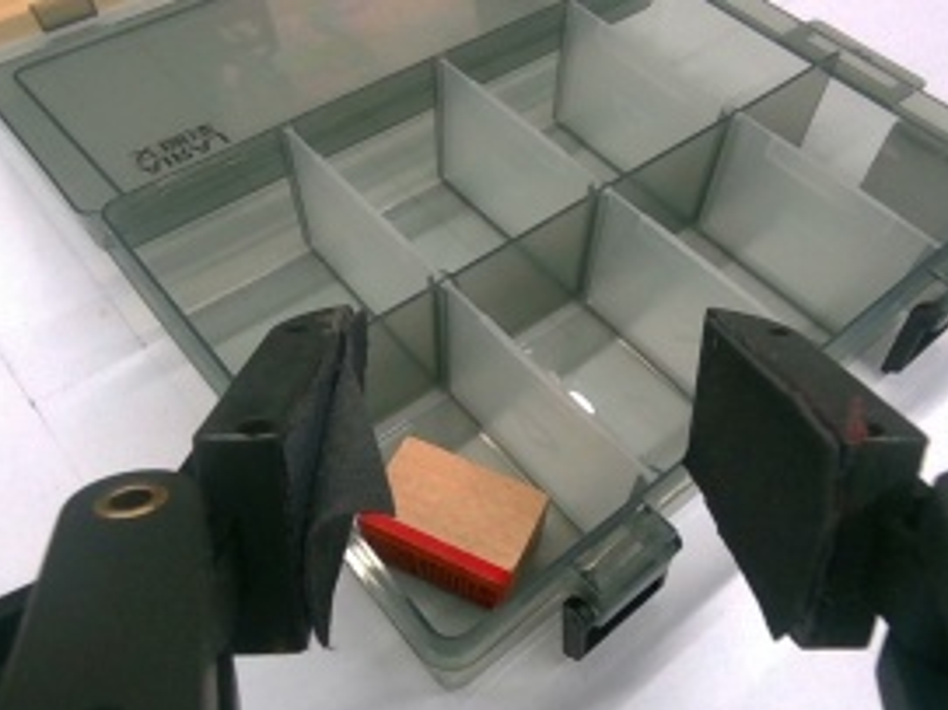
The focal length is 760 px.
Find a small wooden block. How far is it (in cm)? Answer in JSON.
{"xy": [456, 536], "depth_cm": 15.9}
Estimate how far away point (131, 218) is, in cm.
17.5
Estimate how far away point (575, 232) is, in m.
0.186
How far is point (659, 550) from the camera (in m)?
0.145
